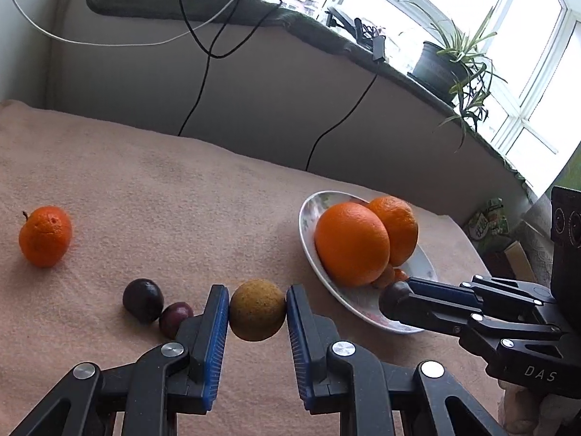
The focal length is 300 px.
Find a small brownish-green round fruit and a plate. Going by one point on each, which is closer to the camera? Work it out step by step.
Small brownish-green round fruit: pixel (256, 306), depth ≈ 11.6 cm
Plate: pixel (360, 300), depth ≈ 24.6 cm
Comparison: 11.6 < 24.6
Closer: small brownish-green round fruit
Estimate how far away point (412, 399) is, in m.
0.062
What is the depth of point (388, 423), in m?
0.050
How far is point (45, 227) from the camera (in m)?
0.149
